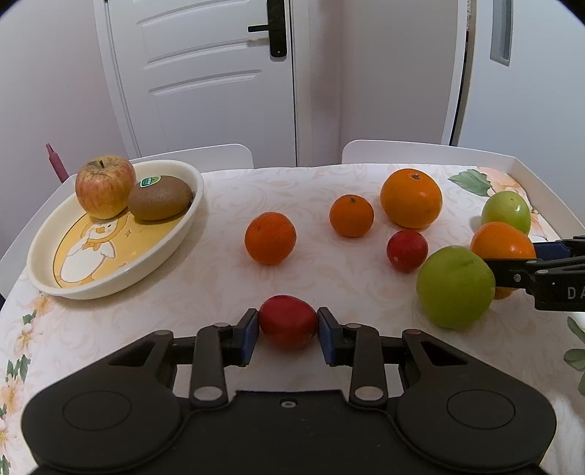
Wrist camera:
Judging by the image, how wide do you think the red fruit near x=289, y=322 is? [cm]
approximately 3.3 cm
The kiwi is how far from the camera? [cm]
approximately 22.0 cm
